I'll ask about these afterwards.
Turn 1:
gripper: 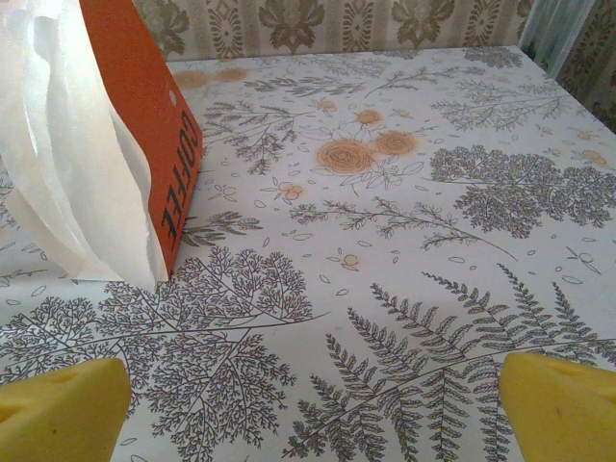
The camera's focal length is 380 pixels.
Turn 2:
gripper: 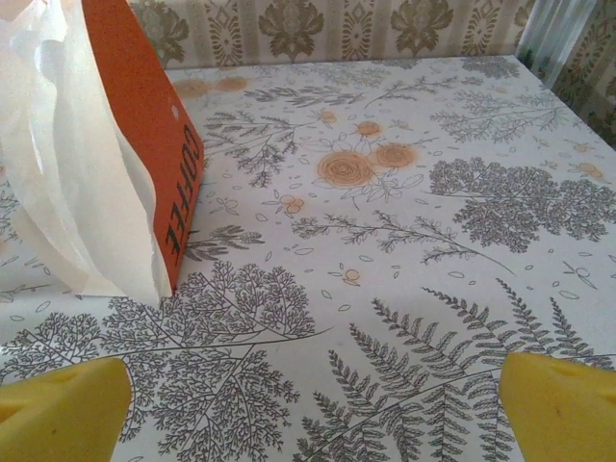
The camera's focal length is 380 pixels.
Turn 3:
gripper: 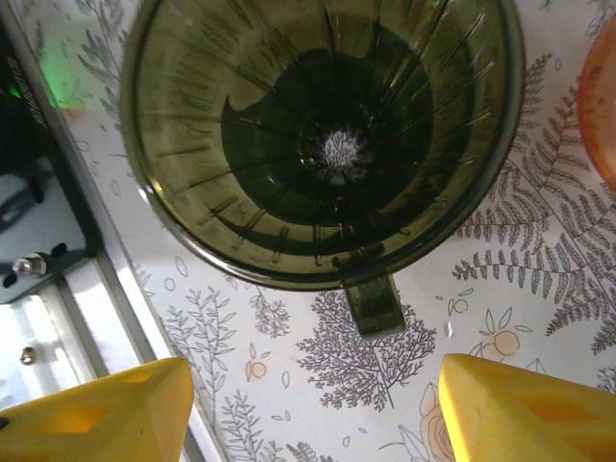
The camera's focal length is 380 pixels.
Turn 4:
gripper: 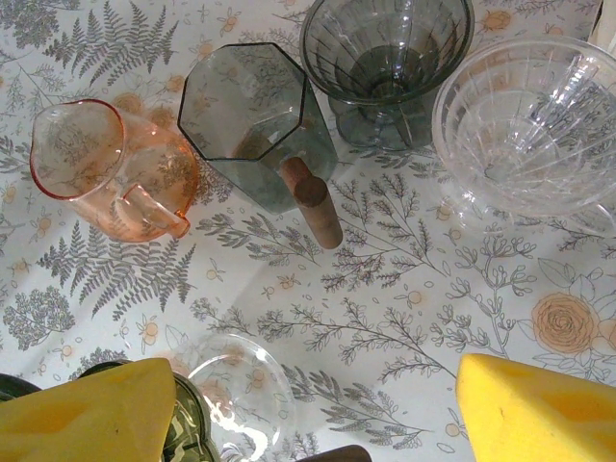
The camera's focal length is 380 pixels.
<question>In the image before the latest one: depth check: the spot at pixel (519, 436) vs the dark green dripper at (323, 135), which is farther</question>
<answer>The dark green dripper at (323, 135) lies farther out.</answer>
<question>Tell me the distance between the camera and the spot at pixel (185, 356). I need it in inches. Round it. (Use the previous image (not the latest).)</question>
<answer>The spot at pixel (185, 356) sits about 8in away.</answer>
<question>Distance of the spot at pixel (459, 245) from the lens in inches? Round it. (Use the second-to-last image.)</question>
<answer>I'd say 7in.</answer>
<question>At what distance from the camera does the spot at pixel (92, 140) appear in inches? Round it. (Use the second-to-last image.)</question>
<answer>The camera is 8in from the spot at pixel (92, 140).</answer>
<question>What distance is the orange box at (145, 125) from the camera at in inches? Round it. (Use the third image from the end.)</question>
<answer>That's 7in.</answer>
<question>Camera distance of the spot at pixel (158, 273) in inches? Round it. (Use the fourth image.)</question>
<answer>The spot at pixel (158, 273) sits about 12in away.</answer>
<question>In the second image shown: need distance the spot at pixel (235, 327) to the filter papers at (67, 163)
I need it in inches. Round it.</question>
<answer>My estimate is 4in.</answer>
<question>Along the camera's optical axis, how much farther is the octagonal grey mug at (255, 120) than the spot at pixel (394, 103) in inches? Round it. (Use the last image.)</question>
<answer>4in farther.</answer>
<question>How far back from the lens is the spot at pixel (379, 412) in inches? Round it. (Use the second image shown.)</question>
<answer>I'd estimate 6in.</answer>
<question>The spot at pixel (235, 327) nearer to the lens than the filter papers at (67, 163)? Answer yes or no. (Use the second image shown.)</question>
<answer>no</answer>
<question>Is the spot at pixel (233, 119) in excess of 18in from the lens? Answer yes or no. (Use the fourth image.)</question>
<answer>no</answer>
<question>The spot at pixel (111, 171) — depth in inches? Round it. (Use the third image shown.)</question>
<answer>Approximately 8in.</answer>
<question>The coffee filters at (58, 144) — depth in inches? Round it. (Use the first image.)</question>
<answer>About 6in from the camera.</answer>
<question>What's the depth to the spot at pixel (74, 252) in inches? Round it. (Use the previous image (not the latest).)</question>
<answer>The camera is 8in from the spot at pixel (74, 252).</answer>
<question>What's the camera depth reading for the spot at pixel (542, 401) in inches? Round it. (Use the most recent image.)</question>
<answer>About 3in from the camera.</answer>
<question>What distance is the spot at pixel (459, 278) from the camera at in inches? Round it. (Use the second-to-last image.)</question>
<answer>It's about 7in away.</answer>
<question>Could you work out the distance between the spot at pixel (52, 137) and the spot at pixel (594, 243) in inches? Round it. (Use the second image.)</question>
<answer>I get 12in.</answer>
